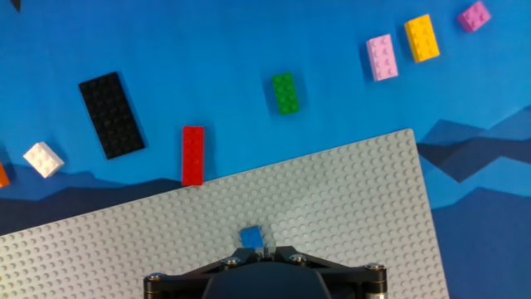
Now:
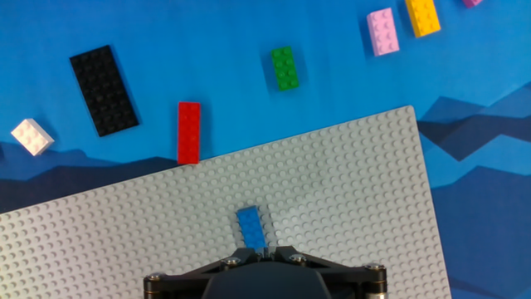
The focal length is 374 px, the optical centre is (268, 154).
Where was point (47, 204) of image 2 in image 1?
[58, 223]
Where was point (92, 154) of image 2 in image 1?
[100, 175]
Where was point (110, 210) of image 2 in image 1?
[118, 229]
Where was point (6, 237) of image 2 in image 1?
[19, 254]
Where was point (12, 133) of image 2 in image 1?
[24, 156]
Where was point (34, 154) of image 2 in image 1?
[45, 176]
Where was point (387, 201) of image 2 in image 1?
[388, 221]
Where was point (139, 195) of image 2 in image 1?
[146, 215]
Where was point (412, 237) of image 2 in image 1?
[412, 256]
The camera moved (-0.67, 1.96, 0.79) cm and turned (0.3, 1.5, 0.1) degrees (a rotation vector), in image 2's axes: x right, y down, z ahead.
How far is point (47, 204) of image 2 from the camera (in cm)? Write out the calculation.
In image 1: (58, 223)
Lens distortion: small
With the camera's turn undone = (58, 223) rotated by (-0.3, -1.5, -0.1) degrees = (45, 226)
Disparity in y = 226 - 204 = 22 px
Pixels from centre = 226 - 154 = 72 px
Depth = (focal length × move down - pixels from centre × move ahead) / disparity = (374 × 1.96 - 72 × 0.79) / 22 = (733.04 - 56.88) / 22 = 676.16 / 22 = 30.7 cm
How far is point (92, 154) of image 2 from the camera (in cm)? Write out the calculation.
In image 1: (100, 175)
Lens distortion: small
With the camera's turn undone = (100, 175) rotated by (-0.3, -1.5, -0.1) degrees = (88, 178)
Disparity in y = 178 - 154 = 24 px
Pixels from centre = 178 - 154 = 24 px
Depth = (focal length × move down - pixels from centre × move ahead) / disparity = (374 × 1.96 - 24 × 0.79) / 24 = (733.04 - 18.96) / 24 = 714.08 / 24 = 29.8 cm
